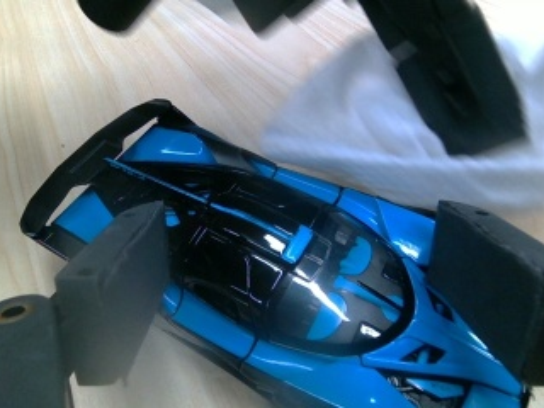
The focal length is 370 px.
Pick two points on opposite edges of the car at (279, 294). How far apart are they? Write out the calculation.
Actual span: about 6.5 cm
Edge pixels: (244, 379), (327, 182)
Apparent span = sqrt((327 - 244)^2 + (379 - 182)^2) = 214 px
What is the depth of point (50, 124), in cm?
20.0
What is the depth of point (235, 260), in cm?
10.0
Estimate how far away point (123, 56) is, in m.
0.235
